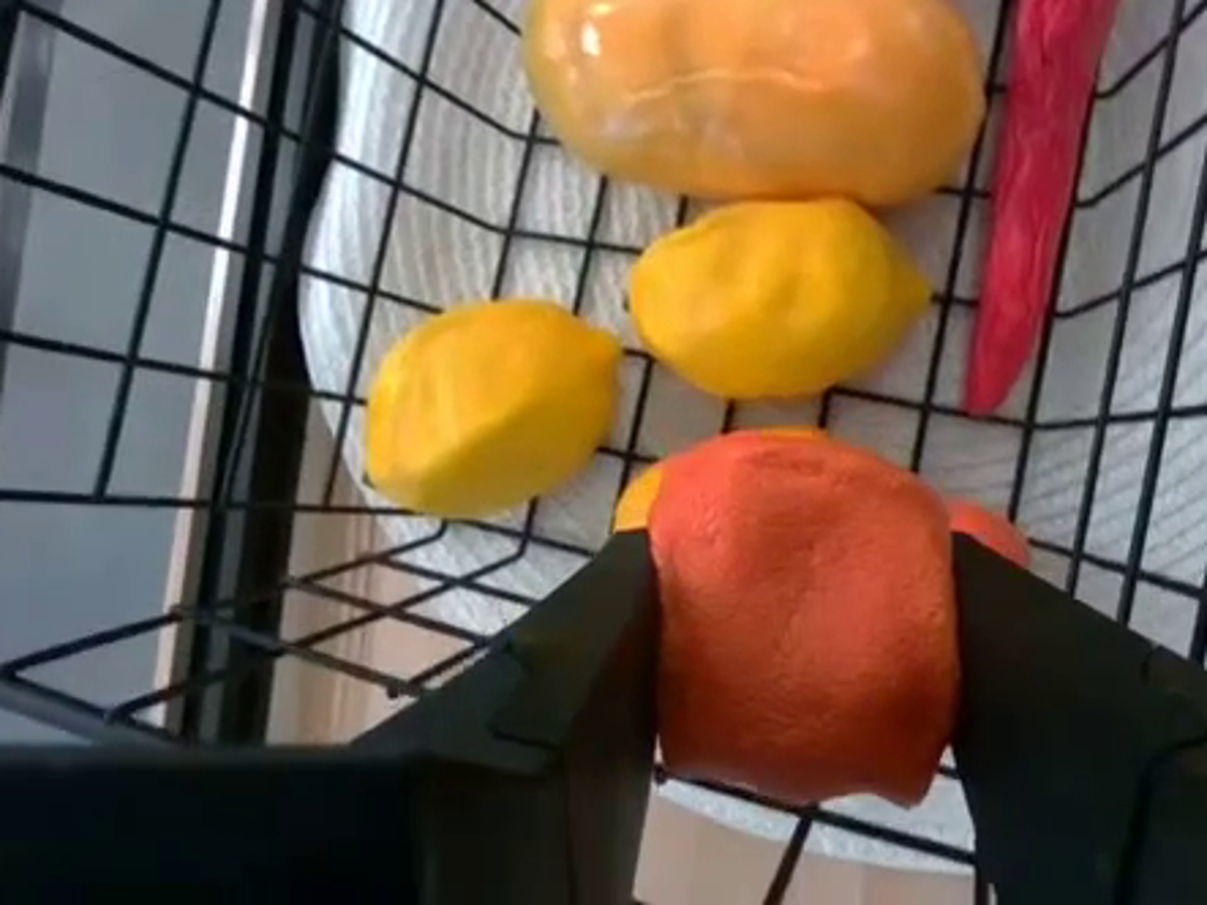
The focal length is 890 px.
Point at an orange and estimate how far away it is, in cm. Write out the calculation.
Position in the image: (805, 614)
Endpoints: (797, 440), (814, 799)
Span in pixels = √((814 − 797)² + (799 − 440)²) = 359 px
Physical span ≈ 3.8 cm
Depth = focal length × physical span / span in pixels = 890 × 3.8 / 359 = 9.4 cm
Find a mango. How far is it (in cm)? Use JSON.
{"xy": [753, 66], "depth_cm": 20.2}
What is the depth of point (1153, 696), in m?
0.066
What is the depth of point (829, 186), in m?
0.209
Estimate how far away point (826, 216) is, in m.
0.202
